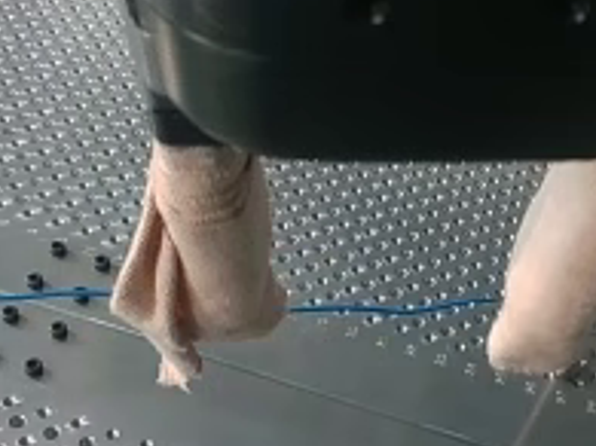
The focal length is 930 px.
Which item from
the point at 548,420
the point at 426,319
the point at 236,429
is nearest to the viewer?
the point at 236,429

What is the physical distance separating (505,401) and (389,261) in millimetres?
131

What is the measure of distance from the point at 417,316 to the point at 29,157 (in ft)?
0.97

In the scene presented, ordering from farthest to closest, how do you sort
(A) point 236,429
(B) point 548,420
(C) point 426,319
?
1. (C) point 426,319
2. (B) point 548,420
3. (A) point 236,429

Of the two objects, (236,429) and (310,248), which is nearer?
(236,429)

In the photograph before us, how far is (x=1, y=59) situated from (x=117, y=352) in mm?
305

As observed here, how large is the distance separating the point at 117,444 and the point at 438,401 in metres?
0.19

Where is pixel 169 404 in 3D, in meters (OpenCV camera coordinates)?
(-0.074, 0.105, 0.537)

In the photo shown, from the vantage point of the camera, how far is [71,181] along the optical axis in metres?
0.66

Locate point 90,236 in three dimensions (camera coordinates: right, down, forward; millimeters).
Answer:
(-137, 9, 624)

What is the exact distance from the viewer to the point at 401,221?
67.8 centimetres

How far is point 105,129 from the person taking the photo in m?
0.70

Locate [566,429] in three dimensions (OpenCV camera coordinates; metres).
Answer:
(0.166, 0.127, 0.564)

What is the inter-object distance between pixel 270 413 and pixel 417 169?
262 millimetres

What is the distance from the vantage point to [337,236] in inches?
25.91

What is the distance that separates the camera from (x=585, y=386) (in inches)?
23.22

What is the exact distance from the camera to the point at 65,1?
81.8 cm

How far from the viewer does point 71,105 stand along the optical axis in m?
0.72

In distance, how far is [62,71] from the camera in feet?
2.45

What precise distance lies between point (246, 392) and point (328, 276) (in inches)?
4.49

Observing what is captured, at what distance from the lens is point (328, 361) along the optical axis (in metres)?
0.57

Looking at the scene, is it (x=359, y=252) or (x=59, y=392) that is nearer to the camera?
(x=59, y=392)
